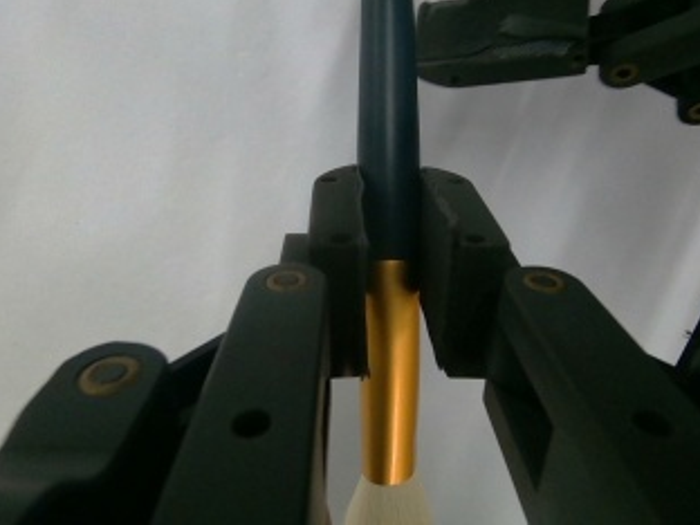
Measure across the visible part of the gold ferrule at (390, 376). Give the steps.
Real size ~ 5.3 cm
Edges: (390, 261), (390, 483)
Apparent size = 483 - 261 = 222 px
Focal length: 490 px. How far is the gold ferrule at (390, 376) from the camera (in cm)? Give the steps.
Distance from the camera = focal length * real size / apparent size = 490 * 5.3 / 222 = 11.7 cm
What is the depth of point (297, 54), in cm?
15.6
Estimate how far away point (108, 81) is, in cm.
14.7
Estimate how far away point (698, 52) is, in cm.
10.9
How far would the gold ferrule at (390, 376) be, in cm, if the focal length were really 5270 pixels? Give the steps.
Distance from the camera = focal length * real size / apparent size = 5270 * 5.3 / 222 = 125.8 cm
